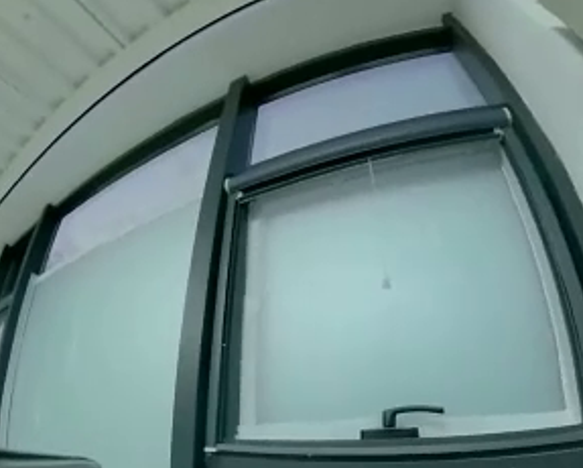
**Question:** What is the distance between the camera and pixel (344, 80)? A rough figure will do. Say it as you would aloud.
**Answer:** one thousand three hundred eighty-four millimetres

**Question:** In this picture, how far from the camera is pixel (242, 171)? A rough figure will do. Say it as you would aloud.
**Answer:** one thousand thirty-one millimetres

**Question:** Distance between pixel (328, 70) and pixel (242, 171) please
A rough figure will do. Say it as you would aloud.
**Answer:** seven hundred fifty-four millimetres

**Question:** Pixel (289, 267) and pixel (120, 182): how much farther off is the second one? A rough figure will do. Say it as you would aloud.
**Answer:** nine hundred thirty-two millimetres

